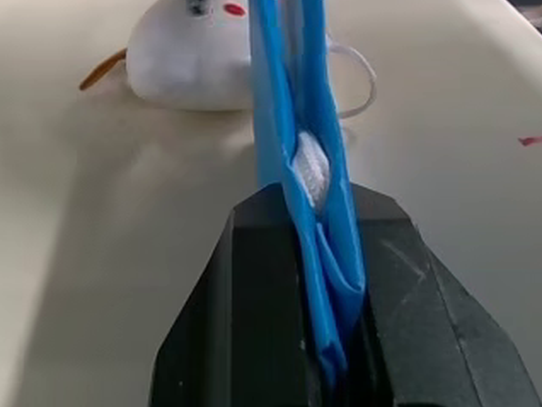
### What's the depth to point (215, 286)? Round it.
7 centimetres

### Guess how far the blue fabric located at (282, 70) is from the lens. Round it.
10 centimetres

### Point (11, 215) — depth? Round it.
21 centimetres

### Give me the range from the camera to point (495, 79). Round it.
28 centimetres

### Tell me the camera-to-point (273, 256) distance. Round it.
7 centimetres

